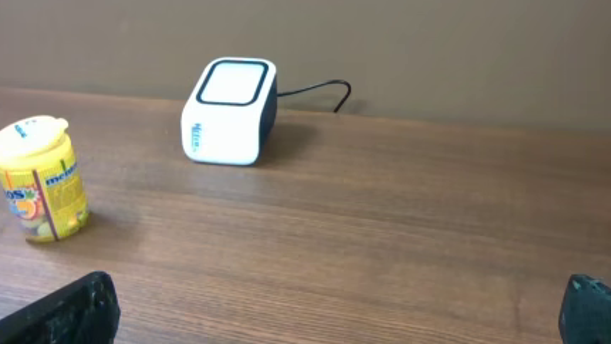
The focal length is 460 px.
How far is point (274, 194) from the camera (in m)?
0.469
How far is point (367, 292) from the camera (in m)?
0.350
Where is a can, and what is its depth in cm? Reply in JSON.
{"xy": [33, 154], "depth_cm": 36.2}
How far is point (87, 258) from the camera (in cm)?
38.0
